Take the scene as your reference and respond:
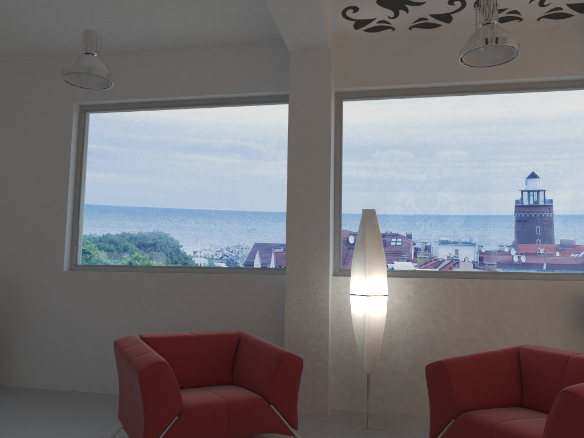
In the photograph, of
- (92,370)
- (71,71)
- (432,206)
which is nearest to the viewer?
(71,71)

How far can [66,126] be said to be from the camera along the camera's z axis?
542 cm

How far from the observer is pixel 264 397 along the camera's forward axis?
11.4 feet

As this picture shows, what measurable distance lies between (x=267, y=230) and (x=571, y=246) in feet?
9.07

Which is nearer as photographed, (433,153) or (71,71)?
(71,71)

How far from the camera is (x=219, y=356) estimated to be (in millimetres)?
3959

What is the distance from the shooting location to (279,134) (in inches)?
200

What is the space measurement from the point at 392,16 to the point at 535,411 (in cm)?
335

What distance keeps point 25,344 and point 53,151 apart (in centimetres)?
205

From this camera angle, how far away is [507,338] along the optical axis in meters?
4.35

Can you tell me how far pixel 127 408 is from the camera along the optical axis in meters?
3.48

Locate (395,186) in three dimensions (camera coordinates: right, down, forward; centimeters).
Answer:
(98, -31, 480)

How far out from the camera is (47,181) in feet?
17.7

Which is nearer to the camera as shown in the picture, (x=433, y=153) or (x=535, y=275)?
(x=535, y=275)

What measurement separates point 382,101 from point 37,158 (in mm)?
3694

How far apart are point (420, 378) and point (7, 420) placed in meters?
3.46

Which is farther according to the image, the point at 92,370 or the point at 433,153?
the point at 92,370

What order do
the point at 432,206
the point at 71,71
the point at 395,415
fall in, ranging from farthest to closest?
the point at 432,206
the point at 395,415
the point at 71,71

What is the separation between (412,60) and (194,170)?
7.89 ft

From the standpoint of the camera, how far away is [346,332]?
462cm

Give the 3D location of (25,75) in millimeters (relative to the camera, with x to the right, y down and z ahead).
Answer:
(-2946, -1585, 5587)

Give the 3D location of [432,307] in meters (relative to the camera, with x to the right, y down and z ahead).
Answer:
(1.25, 0.79, 4.50)

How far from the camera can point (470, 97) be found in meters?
4.75
